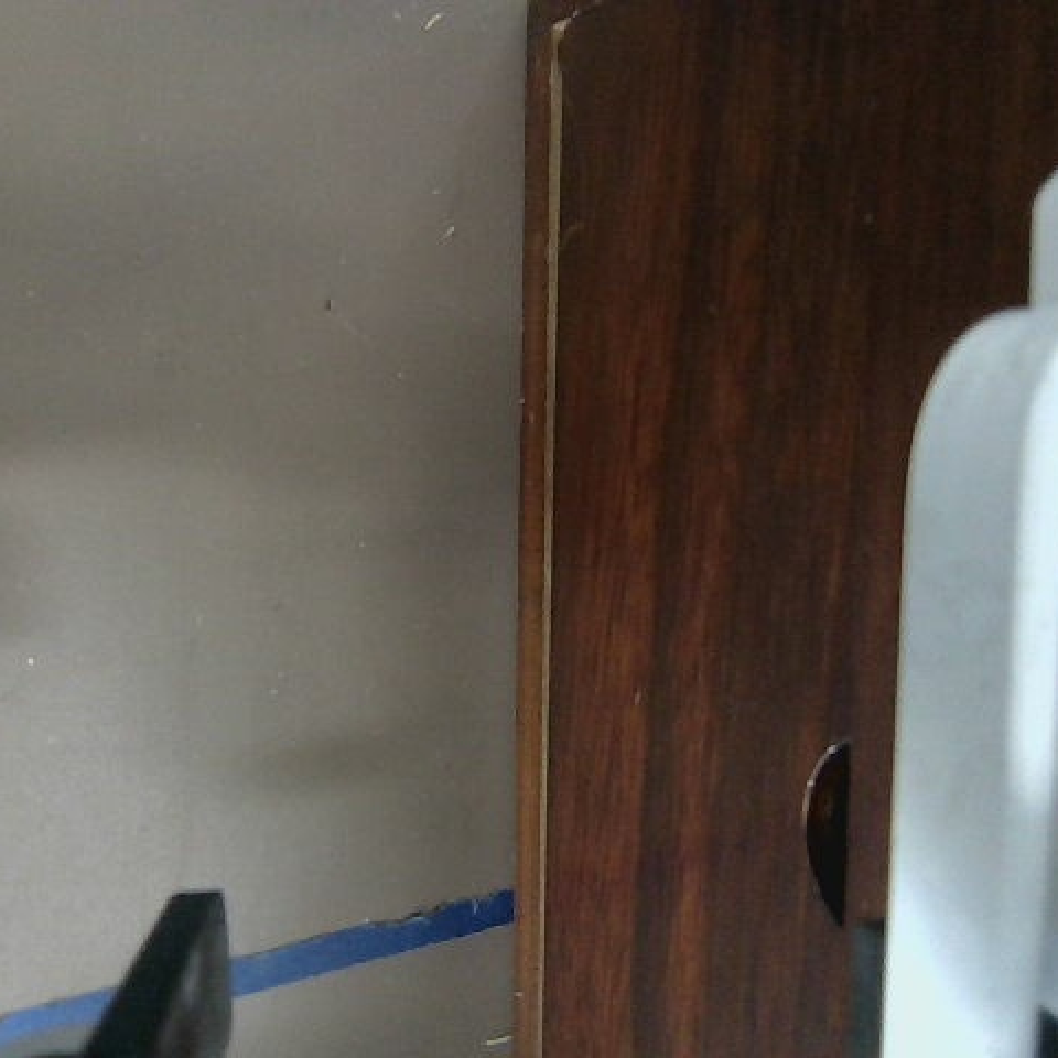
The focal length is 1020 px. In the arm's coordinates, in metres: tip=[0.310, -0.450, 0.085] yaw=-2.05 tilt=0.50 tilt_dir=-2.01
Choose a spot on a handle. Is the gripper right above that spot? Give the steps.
Handle: pixel (1028, 662)
Spot straight below the gripper: (323, 753)
Offset right in the picture ≈ 0.009 m
Offset up in the picture ≈ 0.050 m
Picture right, in the arm's axes = (cos(yaw), sin(yaw)) = (cos(-2.05), sin(-2.05)) = (-0.461, -0.887)
Picture up, in the arm's axes = (-sin(yaw), cos(yaw)) = (0.887, -0.461)
Move = offset right × picture right + offset up × picture up = 0.009 × (-0.461, -0.887) + 0.050 × (0.887, -0.461) = (0.040, -0.031) m
Goal = tip + move = (0.310, -0.450) + (0.040, -0.031) = (0.350, -0.481) m
Distance to move = √(0.040² + (-0.031)²) = 0.051 m
Lined up (within 0.02 m)? 0.051 ≥ 0.02, so no
